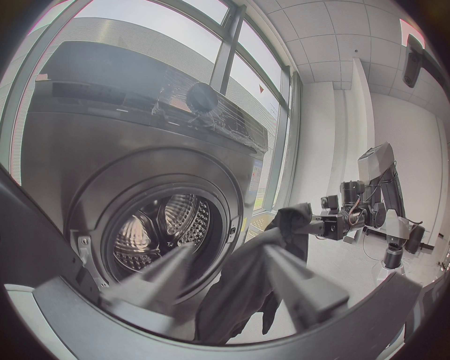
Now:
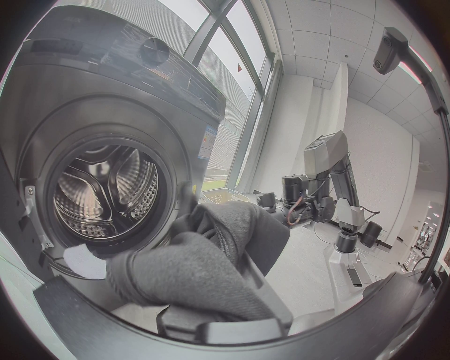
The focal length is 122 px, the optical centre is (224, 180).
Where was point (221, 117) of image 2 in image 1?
[265, 149]
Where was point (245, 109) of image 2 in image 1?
[273, 128]
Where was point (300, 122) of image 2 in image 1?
[330, 130]
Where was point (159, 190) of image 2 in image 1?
[211, 225]
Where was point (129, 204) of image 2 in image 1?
[176, 235]
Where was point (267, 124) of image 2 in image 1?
[297, 139]
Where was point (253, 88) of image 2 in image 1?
[277, 105]
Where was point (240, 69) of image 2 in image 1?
[262, 90]
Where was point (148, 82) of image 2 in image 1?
[202, 130]
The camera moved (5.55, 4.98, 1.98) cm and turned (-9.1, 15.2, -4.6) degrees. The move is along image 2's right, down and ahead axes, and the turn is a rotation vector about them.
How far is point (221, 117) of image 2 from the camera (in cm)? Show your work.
Same point in image 1: (265, 149)
Lens distortion: too large to triangulate
Depth by eye: about 38.9 cm
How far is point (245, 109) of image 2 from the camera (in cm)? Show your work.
Same point in image 1: (273, 128)
Lens distortion: too large to triangulate
Depth by eye: about 183.4 cm
